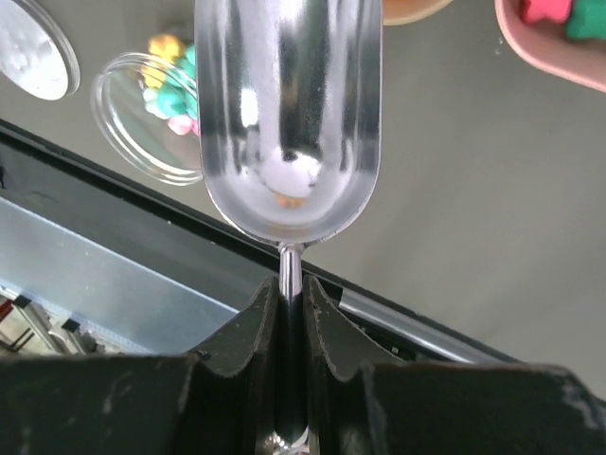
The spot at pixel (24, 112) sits 356 mm from the camera.
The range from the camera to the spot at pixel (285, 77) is 105 mm.
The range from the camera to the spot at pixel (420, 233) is 293 mm.
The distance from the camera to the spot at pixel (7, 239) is 601 mm.
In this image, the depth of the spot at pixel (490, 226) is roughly 264 mm.
